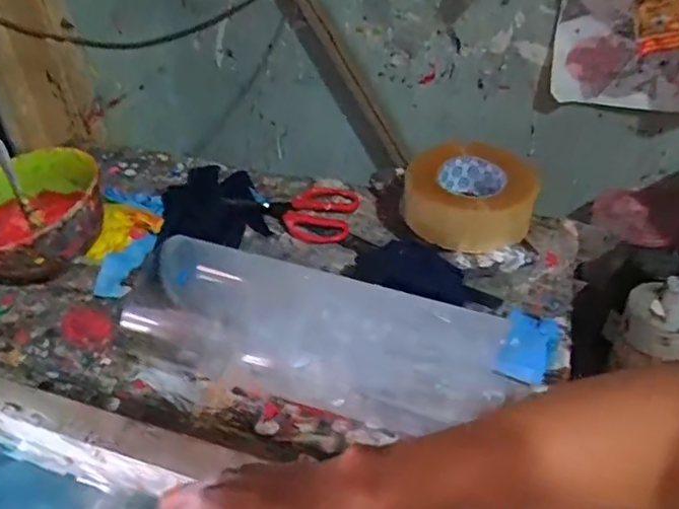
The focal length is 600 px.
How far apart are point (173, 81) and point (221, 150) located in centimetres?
15.2

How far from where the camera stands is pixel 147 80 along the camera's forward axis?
1.07 metres

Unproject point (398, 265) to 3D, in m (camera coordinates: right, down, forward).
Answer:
(0.061, 0.011, 0.622)

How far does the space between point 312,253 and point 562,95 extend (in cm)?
50.8

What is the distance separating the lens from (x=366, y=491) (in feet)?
1.06

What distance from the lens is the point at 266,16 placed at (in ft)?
3.27

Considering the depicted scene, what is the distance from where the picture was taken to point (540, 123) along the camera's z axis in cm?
97.2

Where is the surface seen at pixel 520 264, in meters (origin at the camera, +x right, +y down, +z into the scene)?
(0.191, 0.010, 0.641)

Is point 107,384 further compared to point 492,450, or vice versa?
point 107,384

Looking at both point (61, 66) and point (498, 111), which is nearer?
point (61, 66)

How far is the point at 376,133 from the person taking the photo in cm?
105.9

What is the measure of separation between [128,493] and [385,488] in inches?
9.60

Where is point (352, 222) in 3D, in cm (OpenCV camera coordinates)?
(1.6, -4.0, 74.3)

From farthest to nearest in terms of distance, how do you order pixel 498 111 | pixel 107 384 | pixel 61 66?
pixel 498 111, pixel 61 66, pixel 107 384

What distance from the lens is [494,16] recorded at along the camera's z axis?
2.942 ft

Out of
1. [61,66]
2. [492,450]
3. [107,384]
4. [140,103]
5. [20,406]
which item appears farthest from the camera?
[140,103]

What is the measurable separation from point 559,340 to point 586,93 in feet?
1.67

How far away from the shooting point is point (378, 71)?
3.296ft

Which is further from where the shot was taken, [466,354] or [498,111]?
[498,111]

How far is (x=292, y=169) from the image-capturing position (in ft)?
3.74

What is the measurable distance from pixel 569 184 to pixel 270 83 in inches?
21.40

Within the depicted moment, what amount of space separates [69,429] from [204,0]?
775mm

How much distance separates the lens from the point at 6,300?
0.64 meters
